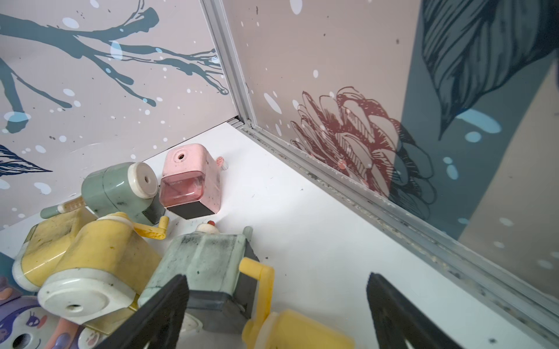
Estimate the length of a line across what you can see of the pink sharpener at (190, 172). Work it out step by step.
Actual size ~ 9.5 cm
Edges: (190, 144), (190, 218)
Size in pixels = 218 - 144 = 74 px
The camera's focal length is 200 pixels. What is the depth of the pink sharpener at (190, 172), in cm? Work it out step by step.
Distance = focal length * actual size / size in pixels = 200 * 9.5 / 74 = 25.7 cm
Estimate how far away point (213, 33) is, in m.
0.47
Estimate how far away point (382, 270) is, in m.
0.18
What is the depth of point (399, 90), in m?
0.21
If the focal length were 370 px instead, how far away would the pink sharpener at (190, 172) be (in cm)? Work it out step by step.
Distance = focal length * actual size / size in pixels = 370 * 9.5 / 74 = 47.5 cm
